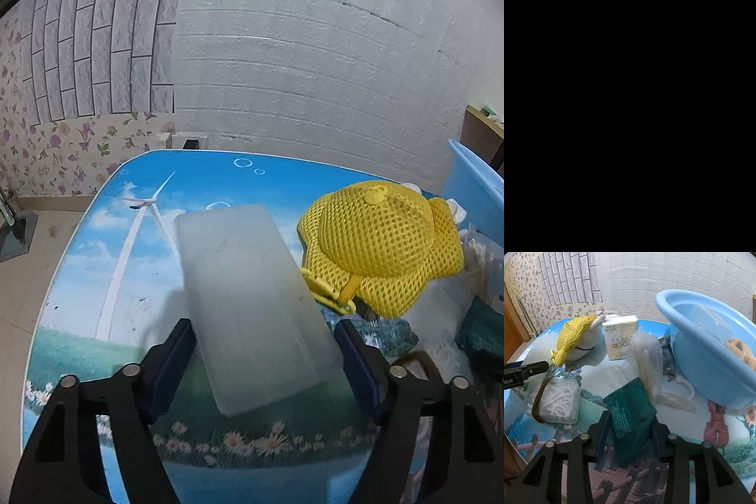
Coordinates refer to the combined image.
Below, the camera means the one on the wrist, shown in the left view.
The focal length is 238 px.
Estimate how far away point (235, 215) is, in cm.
13.7
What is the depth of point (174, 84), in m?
0.49
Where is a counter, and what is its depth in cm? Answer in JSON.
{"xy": [106, 271], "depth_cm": 13.7}
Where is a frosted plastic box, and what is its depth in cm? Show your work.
Location: (250, 302)
Endpoints: (191, 320), (306, 284)
Apparent span = √((306 − 191)² + (320 − 284)²) = 121 px
Physical span ≈ 5.8 cm
Depth = focal length × physical span / apparent span = 238 × 5.8 / 121 = 11.4 cm
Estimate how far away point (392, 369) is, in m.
0.07
